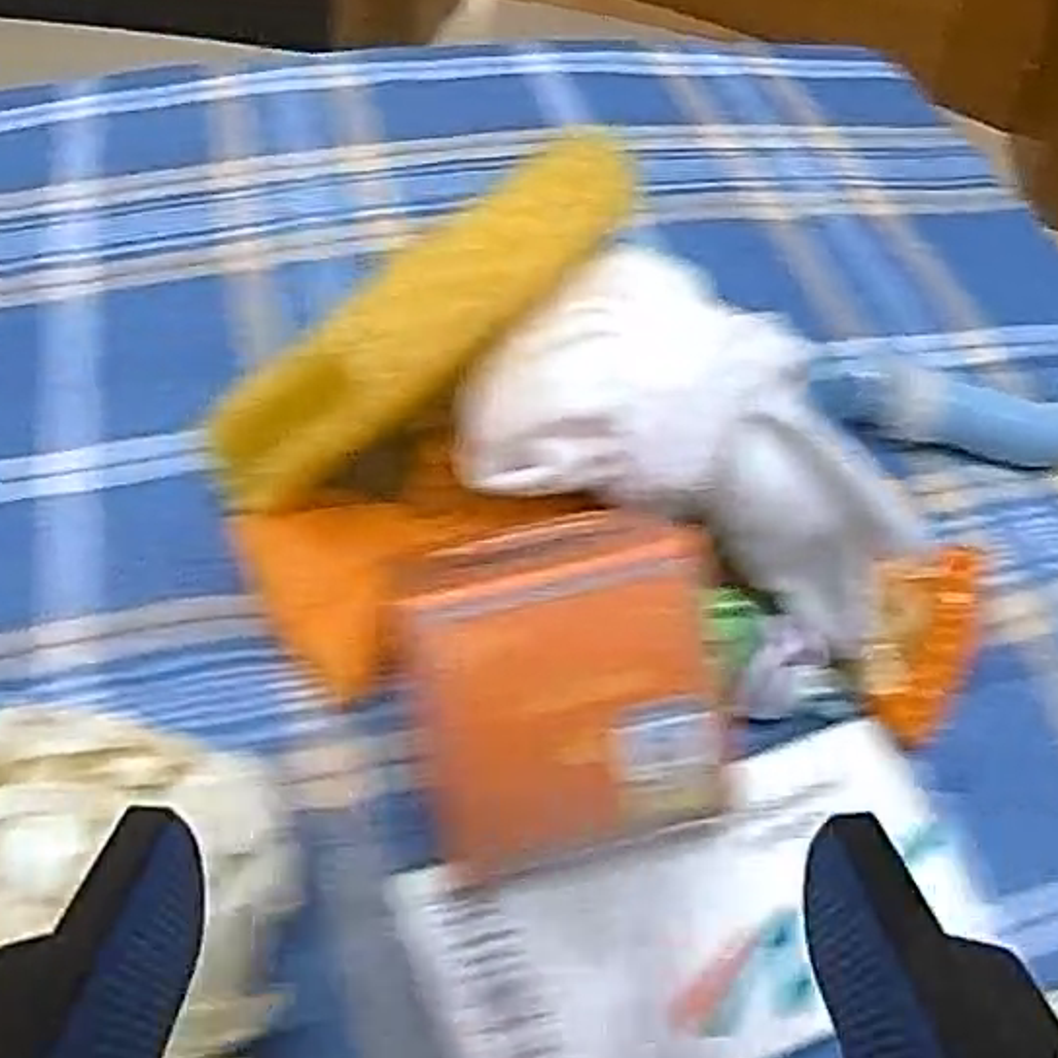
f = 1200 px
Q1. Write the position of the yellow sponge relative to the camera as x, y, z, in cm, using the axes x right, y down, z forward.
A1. (-1.3, -3.2, 18.9)

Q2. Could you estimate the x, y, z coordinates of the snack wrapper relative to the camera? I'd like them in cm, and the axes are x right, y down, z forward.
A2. (8.1, 2.3, 23.0)

